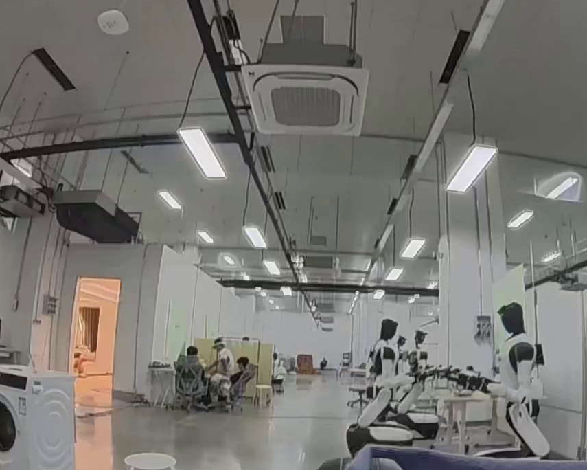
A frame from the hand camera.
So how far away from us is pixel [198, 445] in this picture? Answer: approximately 4.20 m
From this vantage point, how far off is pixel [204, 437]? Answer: approximately 4.69 m
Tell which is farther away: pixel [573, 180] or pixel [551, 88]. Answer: pixel [573, 180]
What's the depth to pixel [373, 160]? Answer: approximately 7.88 m
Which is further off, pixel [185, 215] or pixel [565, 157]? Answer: pixel [185, 215]
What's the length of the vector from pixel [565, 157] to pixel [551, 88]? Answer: approximately 2.51 m
